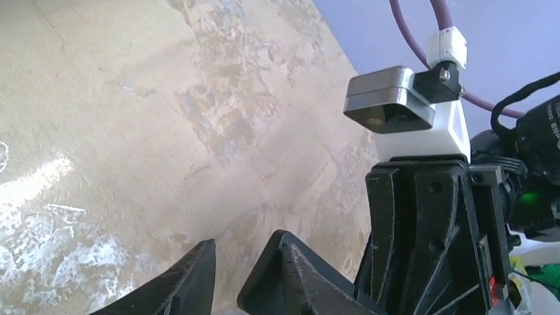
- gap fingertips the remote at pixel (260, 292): 2cm
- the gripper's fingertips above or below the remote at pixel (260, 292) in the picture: above
